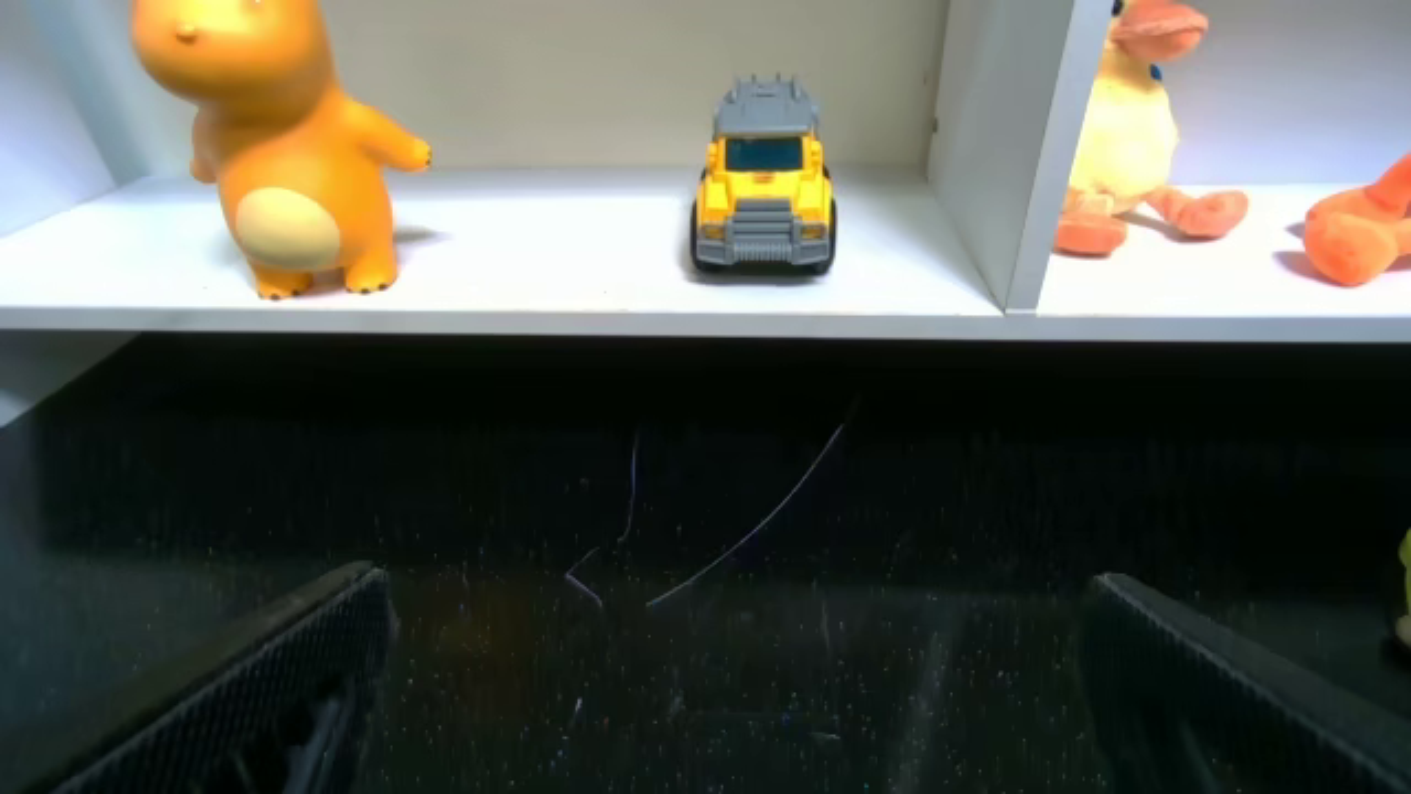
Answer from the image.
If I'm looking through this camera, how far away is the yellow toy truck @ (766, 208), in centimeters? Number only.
29.3
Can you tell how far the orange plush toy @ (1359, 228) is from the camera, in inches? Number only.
11.2
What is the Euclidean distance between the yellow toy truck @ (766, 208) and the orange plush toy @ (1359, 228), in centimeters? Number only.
23.7
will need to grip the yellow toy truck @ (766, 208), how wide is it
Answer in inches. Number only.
2.2
